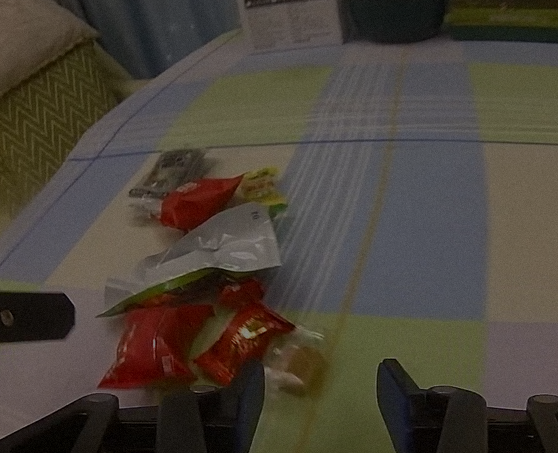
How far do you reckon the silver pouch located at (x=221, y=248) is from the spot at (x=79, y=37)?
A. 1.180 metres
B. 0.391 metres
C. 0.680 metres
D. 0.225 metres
A
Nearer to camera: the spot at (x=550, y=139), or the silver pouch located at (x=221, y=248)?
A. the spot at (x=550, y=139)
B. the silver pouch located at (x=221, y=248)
B
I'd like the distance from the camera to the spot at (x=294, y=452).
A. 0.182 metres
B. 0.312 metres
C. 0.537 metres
A
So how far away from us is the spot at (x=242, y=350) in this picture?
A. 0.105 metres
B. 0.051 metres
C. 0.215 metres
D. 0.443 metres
C
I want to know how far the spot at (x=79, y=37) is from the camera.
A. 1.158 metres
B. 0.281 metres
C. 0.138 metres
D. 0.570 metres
A
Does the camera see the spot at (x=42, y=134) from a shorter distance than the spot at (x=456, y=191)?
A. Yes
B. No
B
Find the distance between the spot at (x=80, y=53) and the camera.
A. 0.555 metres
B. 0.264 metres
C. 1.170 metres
C
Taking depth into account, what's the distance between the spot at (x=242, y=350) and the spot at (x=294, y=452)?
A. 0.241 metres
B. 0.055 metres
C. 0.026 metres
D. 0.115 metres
B
